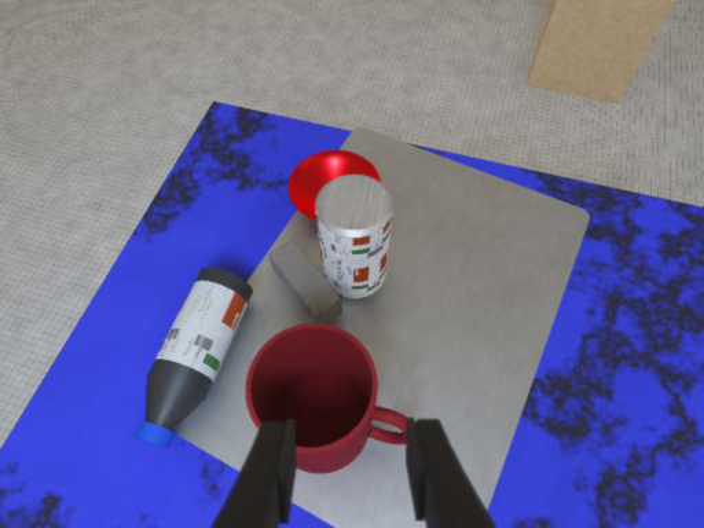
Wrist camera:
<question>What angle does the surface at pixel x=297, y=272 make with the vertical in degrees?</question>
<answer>90 degrees</answer>
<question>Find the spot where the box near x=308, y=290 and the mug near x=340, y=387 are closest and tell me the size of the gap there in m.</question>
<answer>0.044 metres</answer>
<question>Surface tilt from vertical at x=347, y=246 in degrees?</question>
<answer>0 degrees</answer>
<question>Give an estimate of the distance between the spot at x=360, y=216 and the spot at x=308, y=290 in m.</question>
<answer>0.104 metres</answer>
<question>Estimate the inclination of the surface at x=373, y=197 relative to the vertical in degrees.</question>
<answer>90 degrees</answer>
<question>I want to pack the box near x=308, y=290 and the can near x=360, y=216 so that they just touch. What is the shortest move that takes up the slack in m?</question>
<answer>0.005 metres</answer>
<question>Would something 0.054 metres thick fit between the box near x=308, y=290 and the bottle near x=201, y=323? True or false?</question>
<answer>false</answer>
